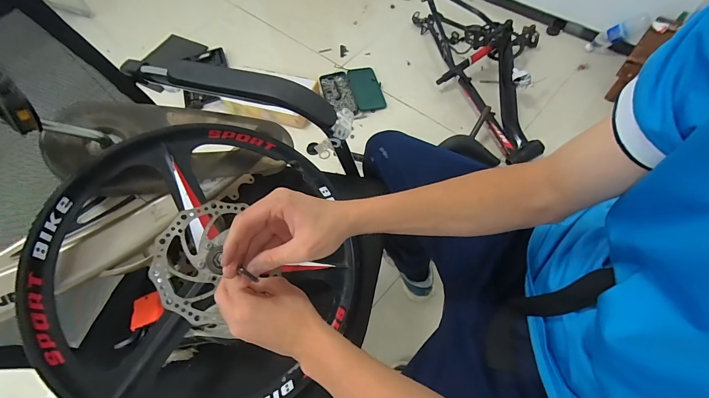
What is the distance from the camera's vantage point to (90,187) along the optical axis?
416 millimetres

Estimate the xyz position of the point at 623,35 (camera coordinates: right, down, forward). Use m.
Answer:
(1.097, -0.670, 1.314)

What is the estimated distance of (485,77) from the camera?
1.41 metres

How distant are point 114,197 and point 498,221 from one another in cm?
51.9

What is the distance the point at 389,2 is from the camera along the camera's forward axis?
1.62m

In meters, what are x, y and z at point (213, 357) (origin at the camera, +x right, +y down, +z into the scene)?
(-0.229, 0.257, 0.521)

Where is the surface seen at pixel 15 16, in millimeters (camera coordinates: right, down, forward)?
(-438, -236, 416)

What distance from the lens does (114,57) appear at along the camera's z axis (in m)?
1.54

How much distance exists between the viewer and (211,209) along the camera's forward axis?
41.9 cm

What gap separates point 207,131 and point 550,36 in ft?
5.30

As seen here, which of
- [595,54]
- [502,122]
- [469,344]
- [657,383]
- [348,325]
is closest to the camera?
[657,383]

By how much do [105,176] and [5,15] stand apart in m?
0.23

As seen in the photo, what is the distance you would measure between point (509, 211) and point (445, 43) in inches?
49.22

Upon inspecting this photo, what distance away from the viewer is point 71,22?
1583mm

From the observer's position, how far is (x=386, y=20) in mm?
1576

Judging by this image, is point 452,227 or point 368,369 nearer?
point 368,369

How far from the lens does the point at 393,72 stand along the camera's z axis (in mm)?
1409

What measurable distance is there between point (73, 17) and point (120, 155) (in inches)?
70.31

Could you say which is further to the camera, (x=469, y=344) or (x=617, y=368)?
(x=469, y=344)

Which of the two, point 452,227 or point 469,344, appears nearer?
point 452,227

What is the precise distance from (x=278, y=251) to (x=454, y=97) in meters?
1.25

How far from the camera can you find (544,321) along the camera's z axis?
15.92 inches

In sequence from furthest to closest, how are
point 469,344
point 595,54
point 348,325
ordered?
point 595,54 > point 348,325 > point 469,344
